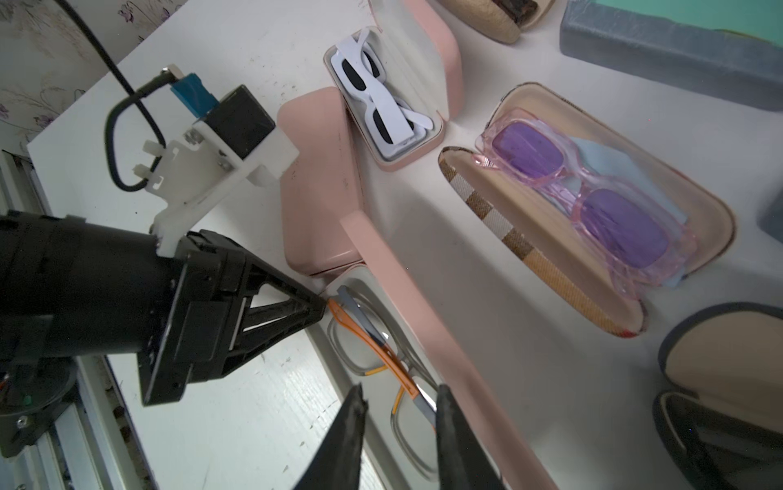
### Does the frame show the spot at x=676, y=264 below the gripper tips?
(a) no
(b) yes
(a) no

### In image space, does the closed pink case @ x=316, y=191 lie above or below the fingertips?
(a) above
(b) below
(a) above

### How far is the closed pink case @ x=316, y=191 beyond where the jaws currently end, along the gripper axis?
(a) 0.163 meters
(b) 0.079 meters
(a) 0.163 meters

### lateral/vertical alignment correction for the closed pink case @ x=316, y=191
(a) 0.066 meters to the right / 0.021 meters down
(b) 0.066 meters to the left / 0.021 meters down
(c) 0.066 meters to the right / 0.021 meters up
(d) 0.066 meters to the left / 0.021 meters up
(d) 0.066 meters to the left / 0.021 meters up

